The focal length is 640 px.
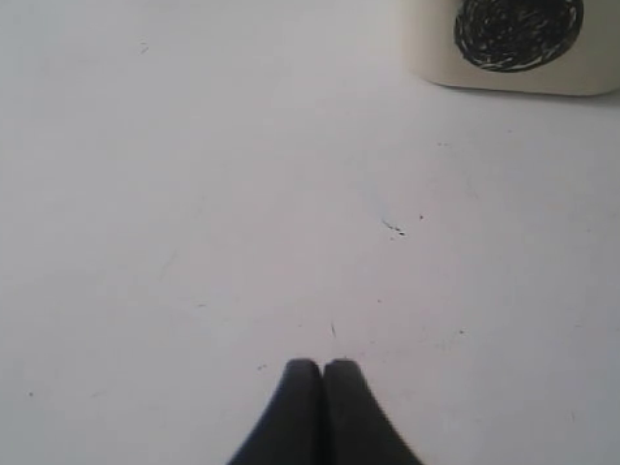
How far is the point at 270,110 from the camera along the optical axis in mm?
423

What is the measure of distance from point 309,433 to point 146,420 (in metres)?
0.187

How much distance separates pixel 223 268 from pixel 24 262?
0.105m

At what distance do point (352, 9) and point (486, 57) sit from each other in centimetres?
14.1

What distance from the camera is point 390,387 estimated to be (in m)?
0.269

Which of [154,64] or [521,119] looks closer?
[521,119]

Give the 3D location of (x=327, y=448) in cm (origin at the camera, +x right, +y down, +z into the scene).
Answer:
(0.3, 3.1, 9.1)

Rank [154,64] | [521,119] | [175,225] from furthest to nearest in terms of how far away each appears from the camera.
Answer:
[154,64]
[521,119]
[175,225]

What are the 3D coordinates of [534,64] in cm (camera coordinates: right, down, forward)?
(13.8, -10.4, 39.8)

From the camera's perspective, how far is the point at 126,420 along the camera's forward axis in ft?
0.852

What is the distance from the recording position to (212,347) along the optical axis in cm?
28.6

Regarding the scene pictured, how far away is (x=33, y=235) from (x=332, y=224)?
0.531ft

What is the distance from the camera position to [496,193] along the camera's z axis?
0.357m

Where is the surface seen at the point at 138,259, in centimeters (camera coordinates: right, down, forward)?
(-8.8, 1.4, 33.0)

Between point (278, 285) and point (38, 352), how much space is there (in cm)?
11.2

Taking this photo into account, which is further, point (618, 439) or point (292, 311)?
point (292, 311)

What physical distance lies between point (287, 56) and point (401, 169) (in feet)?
0.483

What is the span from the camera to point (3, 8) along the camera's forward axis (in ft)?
1.776

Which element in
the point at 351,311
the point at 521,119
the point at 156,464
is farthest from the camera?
the point at 521,119

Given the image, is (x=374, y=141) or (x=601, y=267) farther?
(x=374, y=141)

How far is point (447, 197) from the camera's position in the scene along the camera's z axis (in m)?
0.356

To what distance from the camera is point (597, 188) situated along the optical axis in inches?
14.07

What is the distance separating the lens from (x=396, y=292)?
30.8 centimetres
